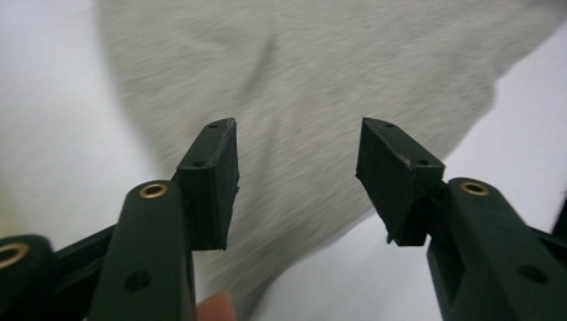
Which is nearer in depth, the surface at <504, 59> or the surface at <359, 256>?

surface at <359, 256>

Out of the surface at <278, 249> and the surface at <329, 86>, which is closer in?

surface at <278, 249>

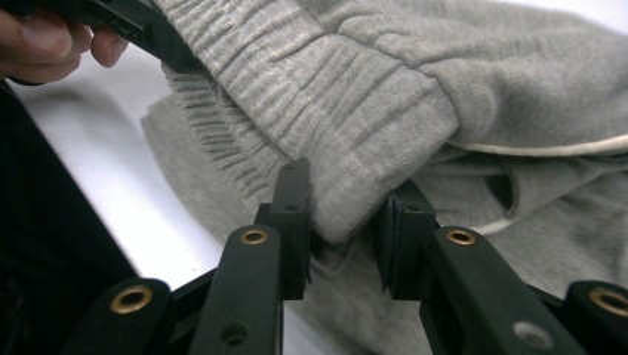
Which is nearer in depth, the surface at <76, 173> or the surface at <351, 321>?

surface at <351, 321>

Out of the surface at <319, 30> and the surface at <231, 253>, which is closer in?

surface at <231, 253>

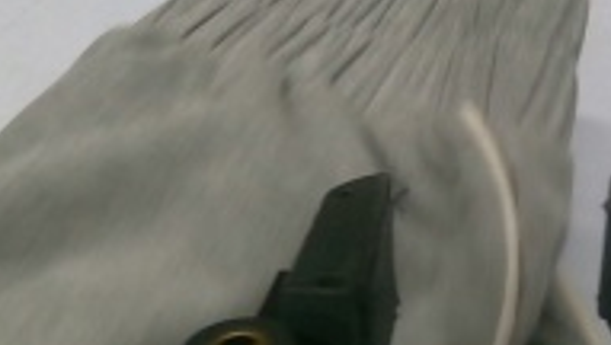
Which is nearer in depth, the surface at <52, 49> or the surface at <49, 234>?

surface at <49, 234>

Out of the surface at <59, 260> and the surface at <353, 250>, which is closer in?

surface at <353, 250>

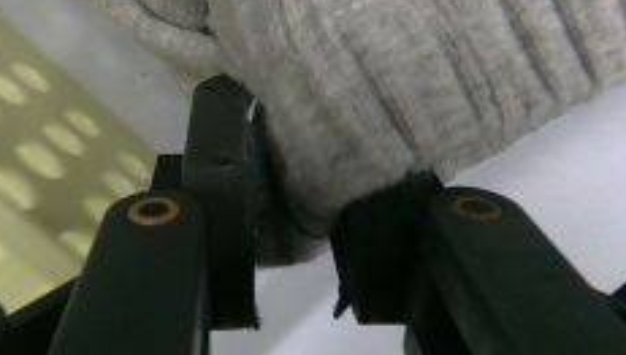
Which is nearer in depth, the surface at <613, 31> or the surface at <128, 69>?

surface at <613, 31>

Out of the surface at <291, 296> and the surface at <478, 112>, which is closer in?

surface at <478, 112>

